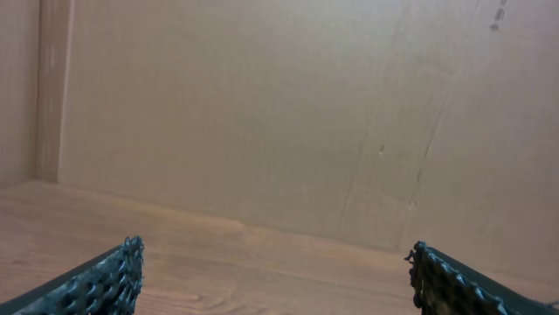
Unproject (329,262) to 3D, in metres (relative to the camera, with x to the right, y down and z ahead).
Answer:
(0.098, 0.208, 0.564)

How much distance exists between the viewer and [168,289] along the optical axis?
1.355 feet

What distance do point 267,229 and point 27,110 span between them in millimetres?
587

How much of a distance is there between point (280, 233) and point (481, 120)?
50.0cm

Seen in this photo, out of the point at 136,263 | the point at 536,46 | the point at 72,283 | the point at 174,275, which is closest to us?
the point at 72,283

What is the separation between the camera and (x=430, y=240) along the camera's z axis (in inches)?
25.98

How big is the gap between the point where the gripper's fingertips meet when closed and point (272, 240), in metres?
0.53

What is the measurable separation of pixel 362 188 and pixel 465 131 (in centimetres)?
25.3

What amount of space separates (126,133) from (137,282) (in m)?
0.61

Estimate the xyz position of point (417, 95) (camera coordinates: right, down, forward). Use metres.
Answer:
(0.291, -0.131, 0.597)

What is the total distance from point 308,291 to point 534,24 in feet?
2.23

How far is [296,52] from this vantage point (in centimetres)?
58.4

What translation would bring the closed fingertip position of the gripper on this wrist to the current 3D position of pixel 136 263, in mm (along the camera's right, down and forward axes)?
(-46, 1, -3)

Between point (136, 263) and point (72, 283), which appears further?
point (136, 263)

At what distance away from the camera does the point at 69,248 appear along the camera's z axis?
0.46 metres

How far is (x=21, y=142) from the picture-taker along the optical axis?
0.62 m

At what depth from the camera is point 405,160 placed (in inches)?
24.60

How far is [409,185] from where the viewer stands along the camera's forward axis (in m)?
0.64

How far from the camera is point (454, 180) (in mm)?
631

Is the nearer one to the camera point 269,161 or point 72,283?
point 72,283

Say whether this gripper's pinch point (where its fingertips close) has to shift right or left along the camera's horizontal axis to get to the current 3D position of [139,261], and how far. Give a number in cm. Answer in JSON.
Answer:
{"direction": "left", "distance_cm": 4.6}

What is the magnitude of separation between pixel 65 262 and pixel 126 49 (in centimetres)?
41.7

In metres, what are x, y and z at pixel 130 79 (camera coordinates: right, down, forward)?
(-0.318, -0.167, 0.600)

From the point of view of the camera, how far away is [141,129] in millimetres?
621

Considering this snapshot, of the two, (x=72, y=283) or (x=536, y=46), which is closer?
(x=72, y=283)

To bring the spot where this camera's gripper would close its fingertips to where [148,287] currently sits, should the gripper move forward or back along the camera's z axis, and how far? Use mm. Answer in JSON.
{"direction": "forward", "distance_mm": 314}

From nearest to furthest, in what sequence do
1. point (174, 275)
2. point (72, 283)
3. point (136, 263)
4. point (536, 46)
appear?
point (72, 283)
point (136, 263)
point (174, 275)
point (536, 46)
